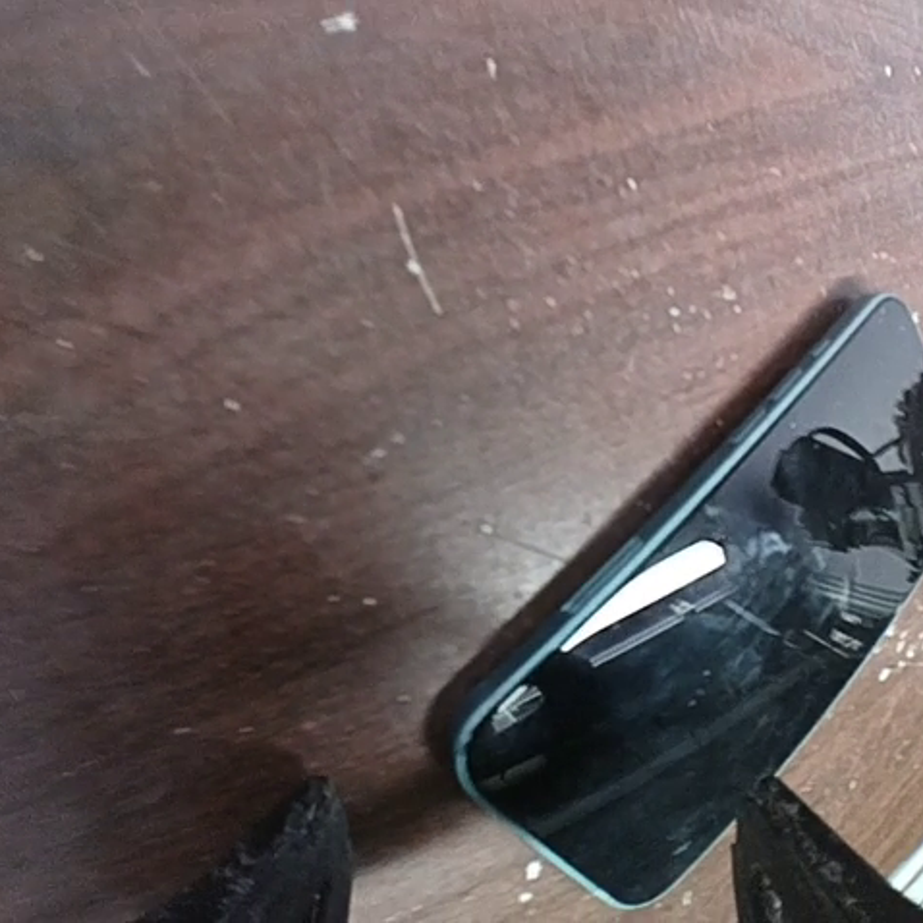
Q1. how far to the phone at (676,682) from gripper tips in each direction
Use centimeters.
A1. 2.6 cm right, 0.1 cm up, 3.1 cm forward

